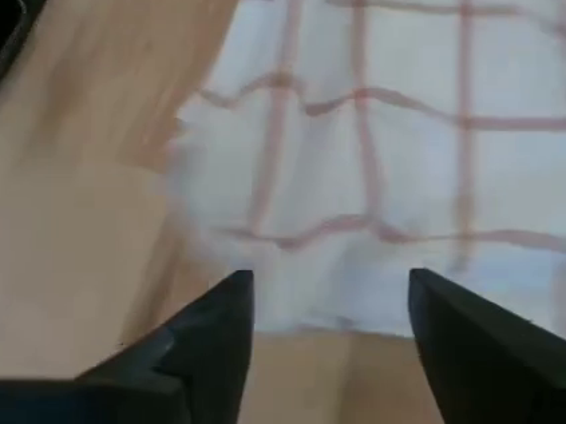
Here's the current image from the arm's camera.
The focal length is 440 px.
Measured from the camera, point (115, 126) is 19.3 cm away.
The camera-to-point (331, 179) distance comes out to 18.1 cm.
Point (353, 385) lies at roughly 15.8 cm from the camera.
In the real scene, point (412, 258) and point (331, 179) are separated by 4.6 cm, point to point.
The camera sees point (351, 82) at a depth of 19.6 cm.
